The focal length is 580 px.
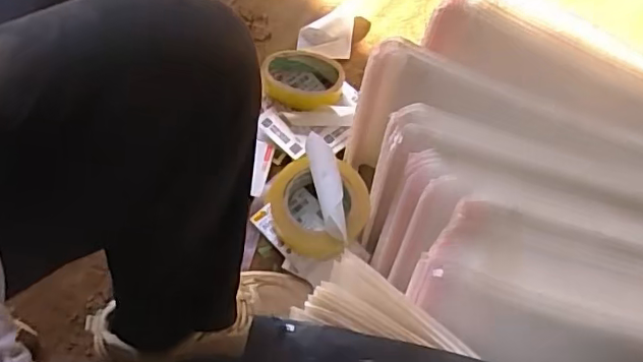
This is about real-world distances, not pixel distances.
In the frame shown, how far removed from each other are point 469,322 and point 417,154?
6.92 inches

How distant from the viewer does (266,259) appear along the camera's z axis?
0.727 meters

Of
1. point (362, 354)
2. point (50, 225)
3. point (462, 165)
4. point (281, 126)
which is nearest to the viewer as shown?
point (362, 354)

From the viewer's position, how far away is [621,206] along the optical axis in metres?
0.597

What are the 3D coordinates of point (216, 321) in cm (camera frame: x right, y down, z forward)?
(-10.1, 13.6, 56.4)

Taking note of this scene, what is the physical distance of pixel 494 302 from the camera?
0.564 m

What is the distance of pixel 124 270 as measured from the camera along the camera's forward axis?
1.857 ft

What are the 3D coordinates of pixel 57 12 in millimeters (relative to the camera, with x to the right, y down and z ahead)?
(-155, -99, 343)

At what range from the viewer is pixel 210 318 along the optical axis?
0.566 m

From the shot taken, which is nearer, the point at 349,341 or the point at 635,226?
the point at 349,341

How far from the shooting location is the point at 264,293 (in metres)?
0.660

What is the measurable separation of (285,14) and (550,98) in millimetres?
401

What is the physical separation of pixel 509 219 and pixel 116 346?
0.415 meters

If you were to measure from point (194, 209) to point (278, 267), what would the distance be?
0.705 feet

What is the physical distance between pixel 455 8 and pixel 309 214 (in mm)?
293

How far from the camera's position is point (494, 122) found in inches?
24.82

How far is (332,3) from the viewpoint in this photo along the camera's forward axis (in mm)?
857

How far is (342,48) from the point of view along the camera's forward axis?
0.829 m

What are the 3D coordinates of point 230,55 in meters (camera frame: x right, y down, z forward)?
(-0.052, -0.072, 0.335)

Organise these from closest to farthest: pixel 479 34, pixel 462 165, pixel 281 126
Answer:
pixel 462 165 < pixel 479 34 < pixel 281 126

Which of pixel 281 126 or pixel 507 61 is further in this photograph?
pixel 281 126

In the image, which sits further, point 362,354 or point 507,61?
point 507,61

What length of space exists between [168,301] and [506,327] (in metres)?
0.327
